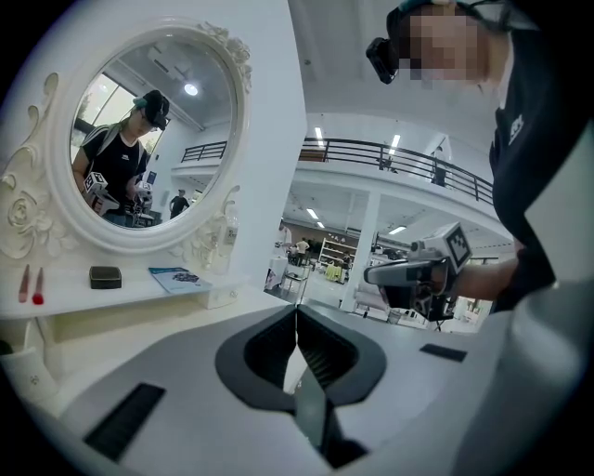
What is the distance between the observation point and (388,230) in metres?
3.750

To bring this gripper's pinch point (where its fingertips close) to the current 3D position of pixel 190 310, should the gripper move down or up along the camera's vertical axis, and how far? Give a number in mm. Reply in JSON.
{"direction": "down", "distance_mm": 157}

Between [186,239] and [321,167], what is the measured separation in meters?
2.955

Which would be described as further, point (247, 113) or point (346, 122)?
point (346, 122)

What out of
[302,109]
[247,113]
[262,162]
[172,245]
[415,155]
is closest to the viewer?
[172,245]

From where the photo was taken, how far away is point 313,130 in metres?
4.163

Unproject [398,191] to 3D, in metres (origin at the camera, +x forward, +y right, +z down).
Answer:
(2.323, 2.016, -0.886)

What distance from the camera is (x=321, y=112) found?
3538 millimetres

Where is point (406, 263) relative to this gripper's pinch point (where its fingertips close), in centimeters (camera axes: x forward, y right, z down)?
(8.1, 17.0, -1.1)

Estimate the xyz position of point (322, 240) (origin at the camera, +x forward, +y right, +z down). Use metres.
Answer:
(4.801, 0.934, 0.107)

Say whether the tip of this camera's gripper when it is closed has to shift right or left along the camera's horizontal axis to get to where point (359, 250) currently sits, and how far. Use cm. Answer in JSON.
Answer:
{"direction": "right", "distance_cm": 117.9}

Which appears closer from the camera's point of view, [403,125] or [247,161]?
[247,161]

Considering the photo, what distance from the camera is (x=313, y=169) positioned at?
9.221 ft

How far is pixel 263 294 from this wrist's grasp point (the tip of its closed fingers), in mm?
564

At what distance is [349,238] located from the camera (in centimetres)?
456.9

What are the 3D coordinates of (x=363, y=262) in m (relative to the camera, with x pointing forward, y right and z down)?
(2.420, 1.249, 0.468)

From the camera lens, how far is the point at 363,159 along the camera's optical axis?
2.806 m

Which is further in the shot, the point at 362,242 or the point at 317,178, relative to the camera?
the point at 317,178

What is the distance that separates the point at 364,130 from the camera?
355.1 centimetres

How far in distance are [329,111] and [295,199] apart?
9.782 ft

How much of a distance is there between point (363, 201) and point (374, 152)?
119.0 centimetres

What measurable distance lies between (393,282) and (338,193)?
3331 millimetres

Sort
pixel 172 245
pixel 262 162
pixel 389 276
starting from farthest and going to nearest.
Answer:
pixel 262 162 > pixel 172 245 > pixel 389 276

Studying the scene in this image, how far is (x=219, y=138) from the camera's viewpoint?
3214mm

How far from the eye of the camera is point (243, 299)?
0.503 m

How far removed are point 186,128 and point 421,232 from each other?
25.480ft

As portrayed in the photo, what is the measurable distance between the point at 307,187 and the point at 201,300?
3.336 metres
